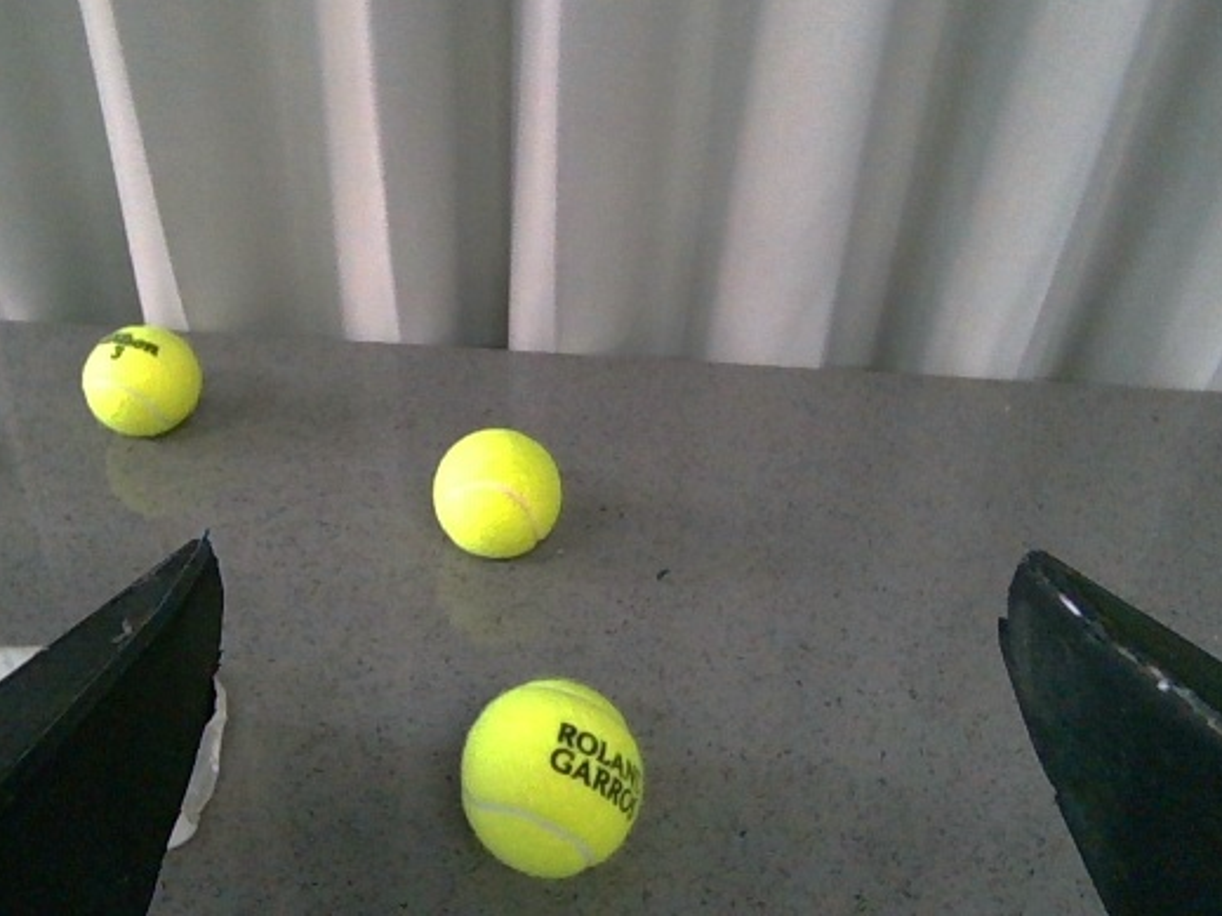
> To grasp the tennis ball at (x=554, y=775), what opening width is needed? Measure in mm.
About 66 millimeters.
